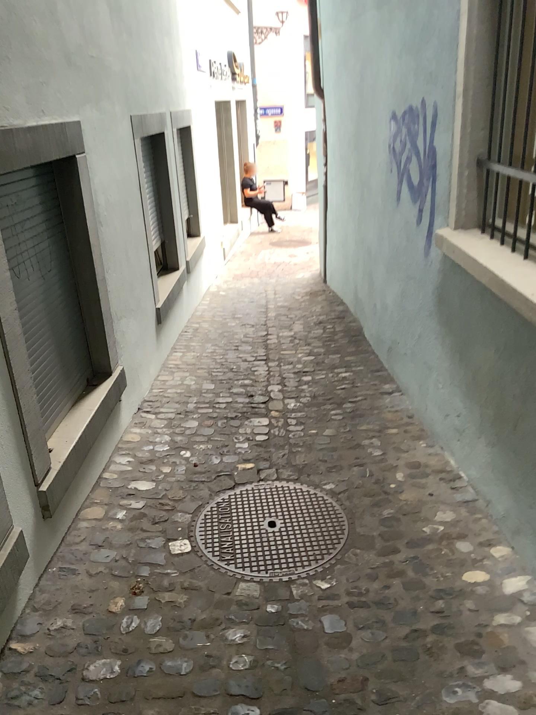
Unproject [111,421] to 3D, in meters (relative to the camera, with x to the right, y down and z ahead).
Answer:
(-0.84, 0.39, 3.20)

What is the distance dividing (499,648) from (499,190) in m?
1.90

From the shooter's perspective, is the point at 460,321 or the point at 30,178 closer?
the point at 30,178

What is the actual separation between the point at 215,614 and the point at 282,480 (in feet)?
3.12

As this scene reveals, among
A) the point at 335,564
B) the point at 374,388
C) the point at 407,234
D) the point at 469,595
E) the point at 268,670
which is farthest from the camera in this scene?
the point at 374,388

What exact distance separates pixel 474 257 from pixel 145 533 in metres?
1.84

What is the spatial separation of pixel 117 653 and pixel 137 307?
90.7 inches

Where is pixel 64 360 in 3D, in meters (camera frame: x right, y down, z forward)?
(-0.96, 0.05, 2.82)

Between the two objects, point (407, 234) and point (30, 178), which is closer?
point (30, 178)

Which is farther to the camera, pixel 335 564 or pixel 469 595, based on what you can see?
pixel 335 564

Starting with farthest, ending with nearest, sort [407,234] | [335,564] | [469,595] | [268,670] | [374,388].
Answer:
1. [374,388]
2. [407,234]
3. [335,564]
4. [469,595]
5. [268,670]

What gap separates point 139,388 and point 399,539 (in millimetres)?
2077

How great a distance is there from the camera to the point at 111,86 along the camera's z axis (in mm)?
3424

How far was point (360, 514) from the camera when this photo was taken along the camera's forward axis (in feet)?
8.81

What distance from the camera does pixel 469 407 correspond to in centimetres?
278

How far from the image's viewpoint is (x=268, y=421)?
3607 mm

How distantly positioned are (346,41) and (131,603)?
462 cm

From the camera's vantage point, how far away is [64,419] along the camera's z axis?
9.02 feet

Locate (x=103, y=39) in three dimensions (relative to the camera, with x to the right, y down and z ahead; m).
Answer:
(-0.92, -1.75, 3.34)

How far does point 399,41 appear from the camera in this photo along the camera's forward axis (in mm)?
3561

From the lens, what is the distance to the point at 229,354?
4.68m

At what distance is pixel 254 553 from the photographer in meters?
2.47

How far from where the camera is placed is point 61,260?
2.88m
